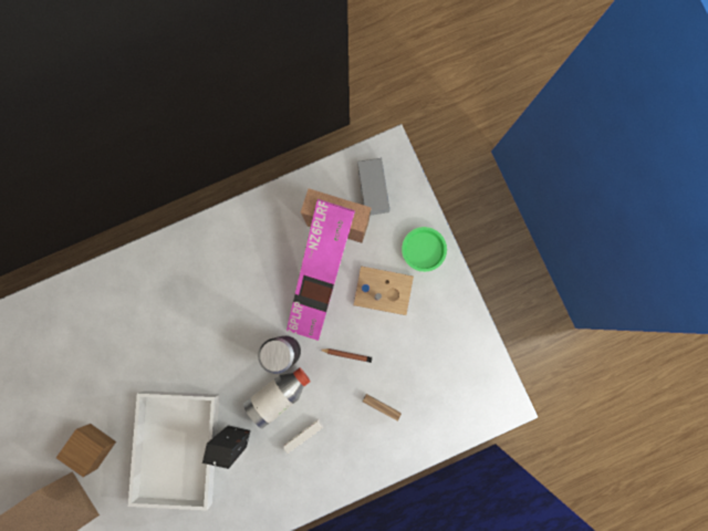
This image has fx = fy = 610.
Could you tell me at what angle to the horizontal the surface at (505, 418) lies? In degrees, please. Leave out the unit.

0

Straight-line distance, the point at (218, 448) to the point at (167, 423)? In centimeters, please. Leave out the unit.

18.8

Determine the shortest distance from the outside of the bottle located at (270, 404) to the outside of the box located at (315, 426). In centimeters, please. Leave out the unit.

4.4

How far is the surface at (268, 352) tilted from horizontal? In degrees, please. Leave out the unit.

1

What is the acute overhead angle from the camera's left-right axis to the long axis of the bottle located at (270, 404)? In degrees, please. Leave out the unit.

38

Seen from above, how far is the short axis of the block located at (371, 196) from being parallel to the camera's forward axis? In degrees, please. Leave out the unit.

81

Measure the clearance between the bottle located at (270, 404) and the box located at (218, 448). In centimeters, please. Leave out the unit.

2.3

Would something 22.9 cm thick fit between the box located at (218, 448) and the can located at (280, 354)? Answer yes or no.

no

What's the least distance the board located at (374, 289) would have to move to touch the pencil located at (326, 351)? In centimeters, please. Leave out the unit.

7.9

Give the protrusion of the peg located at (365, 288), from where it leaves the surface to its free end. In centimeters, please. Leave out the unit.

1.3

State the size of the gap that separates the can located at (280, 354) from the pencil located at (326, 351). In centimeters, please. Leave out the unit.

3.1

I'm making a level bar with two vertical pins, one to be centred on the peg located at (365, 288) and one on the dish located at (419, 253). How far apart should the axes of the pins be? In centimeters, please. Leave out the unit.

11.9

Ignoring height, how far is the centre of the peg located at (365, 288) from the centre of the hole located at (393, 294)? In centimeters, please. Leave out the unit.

4.8

